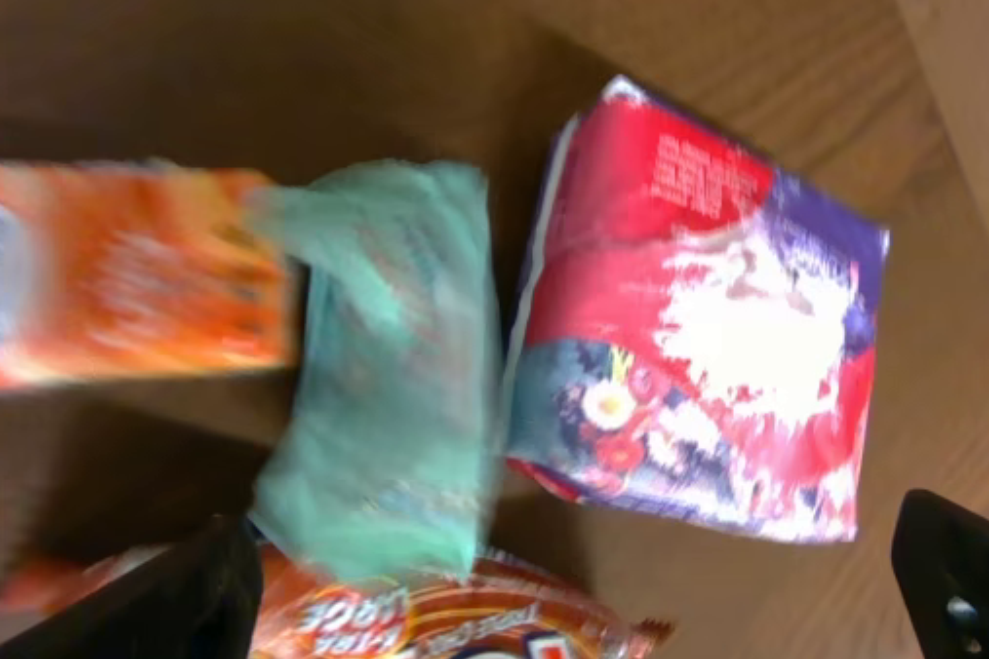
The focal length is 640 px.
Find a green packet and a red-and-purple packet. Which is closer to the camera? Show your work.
Green packet: pixel (377, 474), depth ≈ 16.5 cm
Red-and-purple packet: pixel (689, 373), depth ≈ 18.8 cm
Comparison: 16.5 < 18.8
Answer: green packet
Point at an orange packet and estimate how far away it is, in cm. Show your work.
Position in the image: (112, 279)
Opposite edges: (118, 166), (118, 377)
Span in pixels = 377 - 166 = 211 px
True span ≈ 5.2 cm
Distance from the camera = focal length · true span / span in pixels = 640 · 5.2 / 211 = 15.8 cm
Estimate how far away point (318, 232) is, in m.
0.164
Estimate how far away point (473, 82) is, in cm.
22.7
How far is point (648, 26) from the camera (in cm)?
26.6
